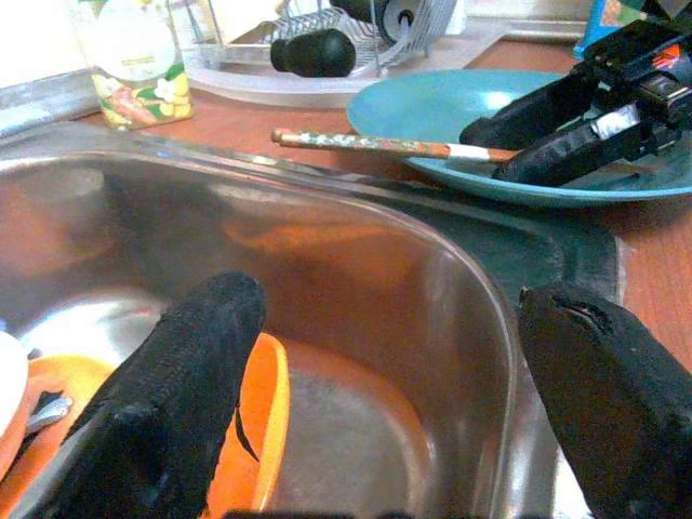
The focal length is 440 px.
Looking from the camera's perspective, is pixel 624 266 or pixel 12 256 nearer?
pixel 624 266

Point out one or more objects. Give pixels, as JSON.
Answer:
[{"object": "orange dishes", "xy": [253, 434]}]

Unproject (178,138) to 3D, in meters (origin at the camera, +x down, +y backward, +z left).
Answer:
(-0.102, -0.360, 0.142)

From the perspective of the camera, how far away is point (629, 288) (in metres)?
0.19

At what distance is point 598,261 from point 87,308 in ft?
1.24

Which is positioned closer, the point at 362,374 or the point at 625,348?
the point at 625,348

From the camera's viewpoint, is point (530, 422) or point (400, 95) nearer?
point (530, 422)

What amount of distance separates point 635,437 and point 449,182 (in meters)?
0.17

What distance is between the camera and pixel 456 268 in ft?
0.70

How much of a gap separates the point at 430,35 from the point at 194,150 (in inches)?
16.45

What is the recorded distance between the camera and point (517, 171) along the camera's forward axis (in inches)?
8.48

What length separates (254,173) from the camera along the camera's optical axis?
11.44 inches

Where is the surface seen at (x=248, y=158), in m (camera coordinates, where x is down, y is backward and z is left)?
(-0.072, -0.305, 0.071)

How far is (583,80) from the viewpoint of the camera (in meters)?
0.24

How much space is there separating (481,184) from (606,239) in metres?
0.07

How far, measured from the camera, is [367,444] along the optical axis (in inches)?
11.29

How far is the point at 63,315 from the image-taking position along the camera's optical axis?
360 mm

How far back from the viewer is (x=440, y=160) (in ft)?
0.76
